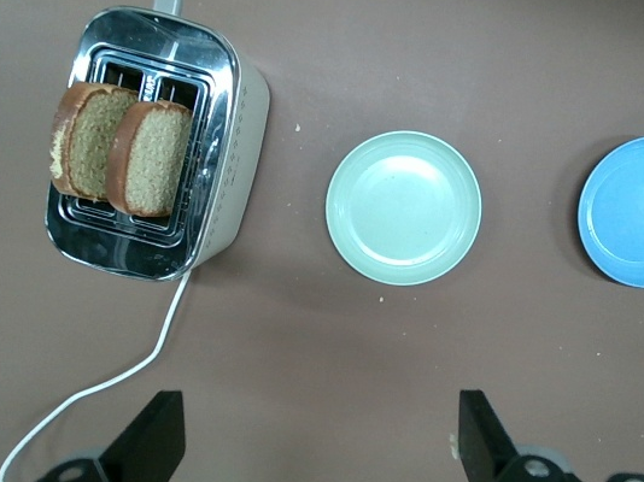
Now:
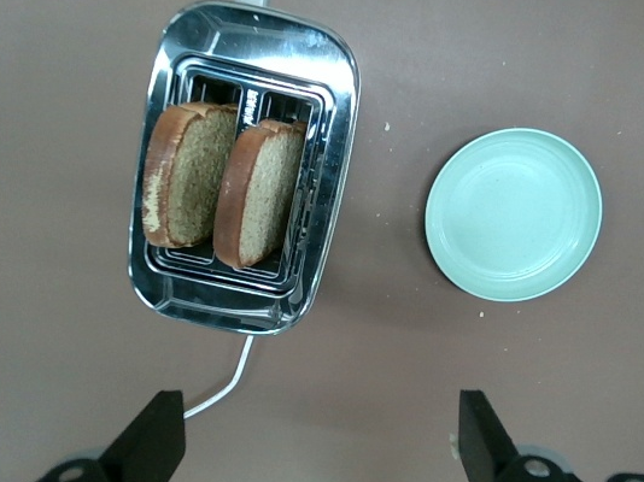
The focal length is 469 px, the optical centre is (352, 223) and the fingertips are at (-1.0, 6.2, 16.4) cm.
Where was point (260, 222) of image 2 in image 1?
[151, 180]
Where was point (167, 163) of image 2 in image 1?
[69, 121]
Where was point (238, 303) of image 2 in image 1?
[133, 251]
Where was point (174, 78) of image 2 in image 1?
[91, 64]
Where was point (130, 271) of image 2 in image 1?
[46, 220]
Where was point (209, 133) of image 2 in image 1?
[116, 108]
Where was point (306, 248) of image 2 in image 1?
[191, 206]
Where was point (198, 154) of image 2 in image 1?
[104, 123]
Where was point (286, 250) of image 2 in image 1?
[175, 208]
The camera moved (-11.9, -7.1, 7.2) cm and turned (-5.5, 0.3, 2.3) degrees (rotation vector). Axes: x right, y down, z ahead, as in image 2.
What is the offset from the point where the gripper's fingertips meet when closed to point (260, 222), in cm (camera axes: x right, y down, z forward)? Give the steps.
In image 1: (151, 180)
Lens distortion: small
Corrected for the turn = (151, 180) rotated by (5.5, -0.3, -2.3) degrees = (143, 142)
Disparity in x = 143 − 260 = -117 px
Pixels from centre = 143 − 352 = -209 px
Depth = (focal length × move right − pixels from centre × move ahead) ÷ disparity = (469 × (-11.9) − (-209) × 7.2) ÷ (-117) = (-5581.1 − (-1504.8)) ÷ (-117) = -4076.3 ÷ (-117) = 34.8 cm
Right of the camera = (x − centre x) × depth ÷ focal length = (260 − 352) × 34.8 ÷ 469 = -6.8 cm
Down from the camera = (y − centre y) × depth ÷ focal length = (222 − 223) × 34.8 ÷ 469 = -0.1 cm
From the fingertips = (right, down, depth) − fingertips = (-6.8, -0.1, 34.8) − (-1.0, 6.2, 16.4) = (-5.8, -6.3, 18.4) cm
Between the fingers? no
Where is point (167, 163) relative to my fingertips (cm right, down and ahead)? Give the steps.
In image 1: (69, 121)
Lens distortion: small
Corrected for the turn = (69, 121) rotated by (5.5, -0.3, -2.3) degrees = (54, 84)
Disparity in x = 54 − 167 = -113 px
Pixels from centre = 54 − 352 = -298 px
Depth = (focal length × move right − pixels from centre × move ahead) ÷ disparity = (469 × (-11.9) − (-298) × 7.2) ÷ (-113) = (-5581.1 − (-2145.6)) ÷ (-113) = -3435.5 ÷ (-113) = 30.4 cm
Right of the camera = (x − centre x) × depth ÷ focal length = (167 − 352) × 30.4 ÷ 469 = -12.0 cm
Down from the camera = (y − centre y) × depth ÷ focal length = (163 − 223) × 30.4 ÷ 469 = -3.9 cm
From the fingertips = (right, down, depth) − fingertips = (-12.0, -3.9, 30.4) − (-1.0, 6.2, 16.4) = (-11.0, -10.1, 14.0) cm
Between the fingers? no
